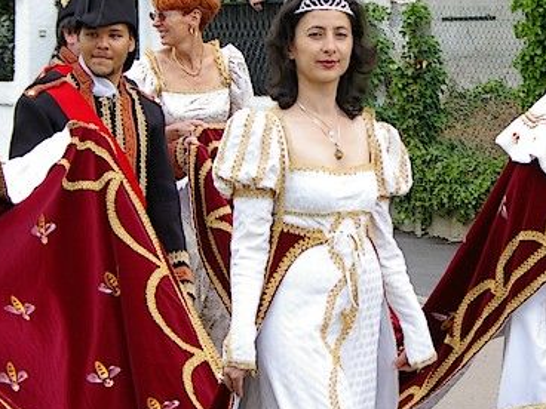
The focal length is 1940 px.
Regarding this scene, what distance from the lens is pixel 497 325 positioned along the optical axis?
740 centimetres

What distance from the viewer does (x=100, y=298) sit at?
6.30m

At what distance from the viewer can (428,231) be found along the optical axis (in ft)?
55.9

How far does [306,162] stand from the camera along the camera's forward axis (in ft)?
17.8

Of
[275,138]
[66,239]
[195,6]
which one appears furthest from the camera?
[195,6]

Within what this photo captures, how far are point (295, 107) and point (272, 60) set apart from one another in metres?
0.15

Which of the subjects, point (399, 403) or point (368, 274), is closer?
point (368, 274)

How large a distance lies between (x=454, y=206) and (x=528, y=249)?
9.18 metres

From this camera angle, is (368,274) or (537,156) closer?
(368,274)

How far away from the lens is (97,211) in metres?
6.44

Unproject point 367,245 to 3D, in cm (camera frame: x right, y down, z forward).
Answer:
(27, 12, 549)

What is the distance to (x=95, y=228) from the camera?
639 cm

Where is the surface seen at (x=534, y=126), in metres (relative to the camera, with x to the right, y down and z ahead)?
(1.00, -0.30, 7.36)

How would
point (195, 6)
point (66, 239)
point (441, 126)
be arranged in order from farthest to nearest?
point (441, 126) > point (195, 6) > point (66, 239)

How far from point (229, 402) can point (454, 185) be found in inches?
441

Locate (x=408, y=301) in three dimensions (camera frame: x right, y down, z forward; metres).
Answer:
(0.39, 0.28, 5.58)

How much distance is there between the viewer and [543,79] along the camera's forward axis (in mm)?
15870

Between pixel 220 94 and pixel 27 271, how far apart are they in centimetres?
255

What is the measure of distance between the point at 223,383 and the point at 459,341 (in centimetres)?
230

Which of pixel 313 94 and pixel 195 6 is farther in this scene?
pixel 195 6

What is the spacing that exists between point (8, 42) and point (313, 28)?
1873 cm

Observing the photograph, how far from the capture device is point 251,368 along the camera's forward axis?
17.2 feet

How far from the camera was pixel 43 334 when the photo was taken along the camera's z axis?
623cm
